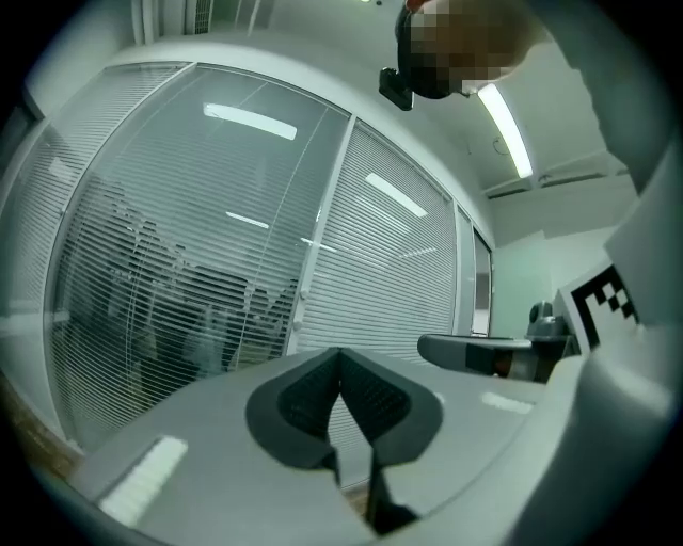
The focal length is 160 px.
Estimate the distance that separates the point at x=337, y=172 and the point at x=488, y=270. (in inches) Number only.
87.4
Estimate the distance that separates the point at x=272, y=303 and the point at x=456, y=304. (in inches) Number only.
45.1
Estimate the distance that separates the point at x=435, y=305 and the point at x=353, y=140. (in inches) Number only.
42.8
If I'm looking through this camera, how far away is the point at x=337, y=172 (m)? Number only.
0.653
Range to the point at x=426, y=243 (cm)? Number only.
91.2
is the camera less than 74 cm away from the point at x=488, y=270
No
